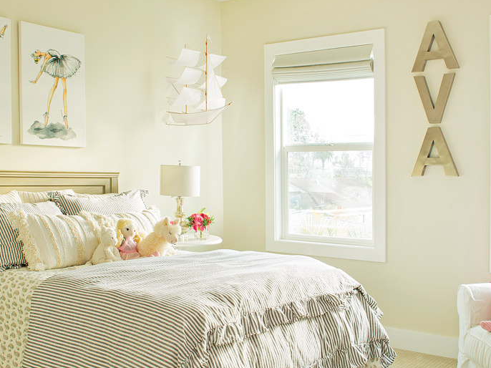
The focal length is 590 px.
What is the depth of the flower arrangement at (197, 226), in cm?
436.7
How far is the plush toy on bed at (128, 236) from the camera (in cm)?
326.6
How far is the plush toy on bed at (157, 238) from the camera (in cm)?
331.1
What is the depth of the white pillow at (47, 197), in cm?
349.6
